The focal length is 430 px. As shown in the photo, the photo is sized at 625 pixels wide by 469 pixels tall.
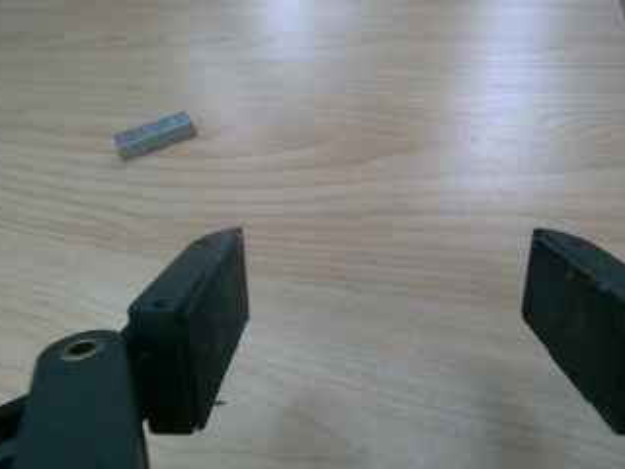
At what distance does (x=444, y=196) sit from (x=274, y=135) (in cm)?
9.0

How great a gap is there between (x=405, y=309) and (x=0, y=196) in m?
0.195

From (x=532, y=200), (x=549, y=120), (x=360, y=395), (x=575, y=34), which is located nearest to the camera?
(x=360, y=395)

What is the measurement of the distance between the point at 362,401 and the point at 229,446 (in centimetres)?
3.6

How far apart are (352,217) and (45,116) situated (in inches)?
8.05

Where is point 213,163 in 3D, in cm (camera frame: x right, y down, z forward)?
(-4.4, -3.3, 19.9)

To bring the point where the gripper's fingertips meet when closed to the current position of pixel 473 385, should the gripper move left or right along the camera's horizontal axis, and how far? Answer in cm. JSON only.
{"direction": "right", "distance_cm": 2.4}

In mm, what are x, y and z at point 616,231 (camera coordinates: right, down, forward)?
(102, -1, 133)

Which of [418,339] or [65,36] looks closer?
[418,339]

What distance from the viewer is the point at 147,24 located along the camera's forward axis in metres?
0.337

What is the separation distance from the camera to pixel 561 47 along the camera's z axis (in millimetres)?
215

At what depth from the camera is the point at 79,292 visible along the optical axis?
0.158 metres

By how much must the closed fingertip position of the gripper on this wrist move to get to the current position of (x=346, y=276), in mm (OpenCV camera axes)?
(-8, 6, 31)

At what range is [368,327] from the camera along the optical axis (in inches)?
5.01

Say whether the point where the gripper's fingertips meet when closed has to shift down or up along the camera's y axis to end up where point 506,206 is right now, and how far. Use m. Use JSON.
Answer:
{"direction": "up", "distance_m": 0.019}

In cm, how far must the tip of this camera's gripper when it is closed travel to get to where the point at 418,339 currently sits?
2.7

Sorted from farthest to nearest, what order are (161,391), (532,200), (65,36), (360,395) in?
(65,36), (532,200), (360,395), (161,391)

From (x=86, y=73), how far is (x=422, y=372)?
0.289m

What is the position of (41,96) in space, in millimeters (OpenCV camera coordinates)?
(-167, -86, 278)

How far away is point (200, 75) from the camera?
0.867ft

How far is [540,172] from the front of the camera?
157 mm

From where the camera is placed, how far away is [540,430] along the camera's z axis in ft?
0.326

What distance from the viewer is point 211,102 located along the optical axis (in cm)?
23.8

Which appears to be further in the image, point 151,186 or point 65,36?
point 65,36

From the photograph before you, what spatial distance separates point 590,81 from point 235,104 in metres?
0.180

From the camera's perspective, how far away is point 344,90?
0.223m

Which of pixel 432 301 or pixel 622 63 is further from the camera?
pixel 622 63
